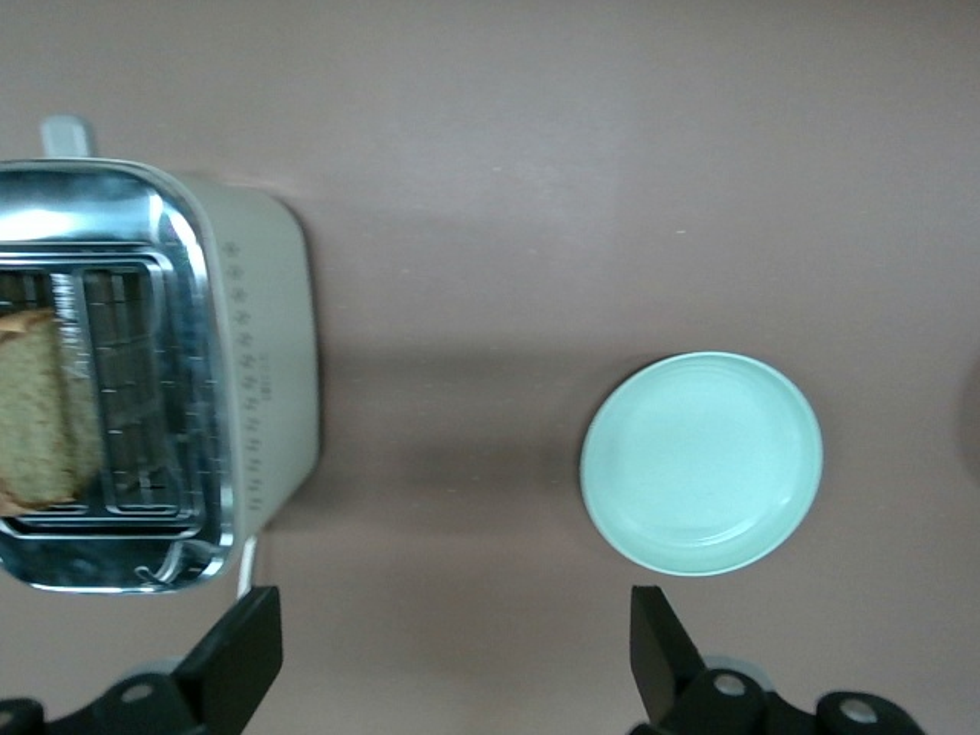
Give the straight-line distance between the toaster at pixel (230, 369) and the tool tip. Around 0.23 meters.
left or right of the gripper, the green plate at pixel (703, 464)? Right.
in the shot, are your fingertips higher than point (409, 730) Yes.
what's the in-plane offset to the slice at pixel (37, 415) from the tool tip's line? Left by 0.23 meters; up by 0.03 meters.
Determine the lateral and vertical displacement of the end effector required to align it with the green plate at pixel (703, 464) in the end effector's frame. Right by 0.19 meters; down by 0.05 meters.
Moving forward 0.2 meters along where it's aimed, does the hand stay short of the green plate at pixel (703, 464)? Yes.
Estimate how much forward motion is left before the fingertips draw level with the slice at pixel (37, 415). Around 0.15 meters.
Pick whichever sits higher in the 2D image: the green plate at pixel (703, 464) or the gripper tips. The green plate at pixel (703, 464).
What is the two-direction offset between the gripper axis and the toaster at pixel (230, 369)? Left by 0.14 meters; up by 0.05 meters.
